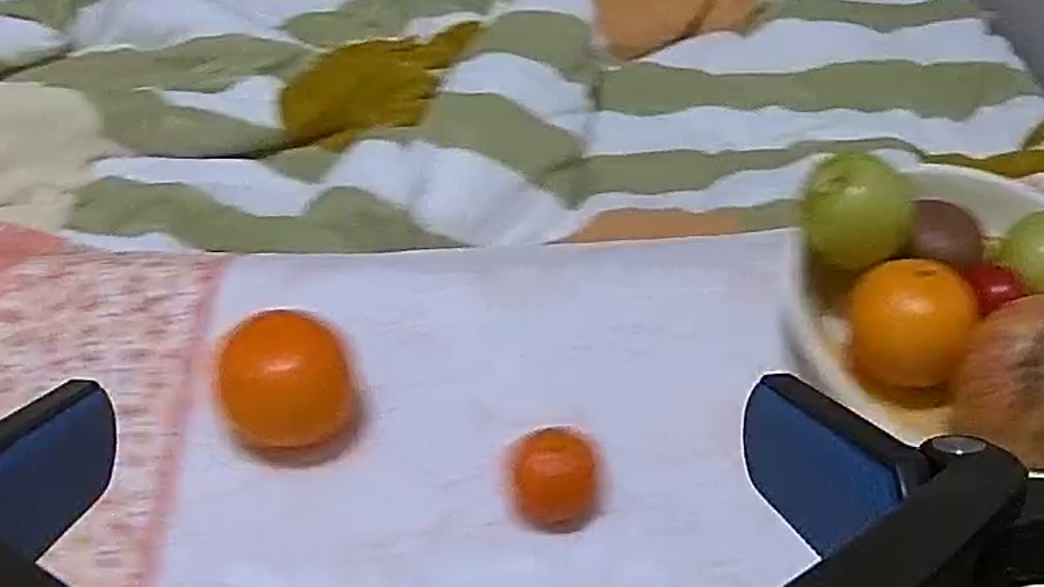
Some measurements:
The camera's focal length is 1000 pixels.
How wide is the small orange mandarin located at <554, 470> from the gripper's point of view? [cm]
3.2 cm
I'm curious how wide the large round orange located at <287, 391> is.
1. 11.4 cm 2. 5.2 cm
2. 5.2 cm
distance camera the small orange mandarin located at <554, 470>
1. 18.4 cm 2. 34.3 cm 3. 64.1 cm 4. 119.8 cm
2. 34.3 cm
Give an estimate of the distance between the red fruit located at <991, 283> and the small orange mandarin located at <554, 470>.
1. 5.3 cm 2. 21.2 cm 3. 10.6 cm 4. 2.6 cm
2. 21.2 cm
